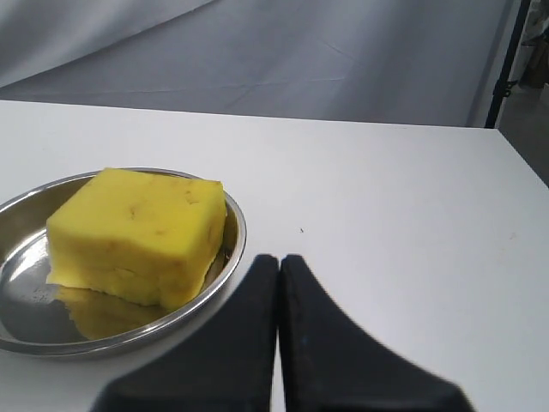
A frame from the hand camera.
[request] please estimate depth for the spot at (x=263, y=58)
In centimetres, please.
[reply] 114.8 centimetres
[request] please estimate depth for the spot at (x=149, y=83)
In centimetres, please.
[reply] 120.3 centimetres
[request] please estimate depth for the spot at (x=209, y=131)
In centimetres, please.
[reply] 63.6 centimetres
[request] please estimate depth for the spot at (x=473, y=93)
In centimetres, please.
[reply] 116.9 centimetres
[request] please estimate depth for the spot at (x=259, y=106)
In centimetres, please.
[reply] 122.3 centimetres
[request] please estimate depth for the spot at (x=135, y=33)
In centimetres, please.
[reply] 112.5 centimetres
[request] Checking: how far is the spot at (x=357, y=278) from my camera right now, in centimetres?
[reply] 38.5 centimetres
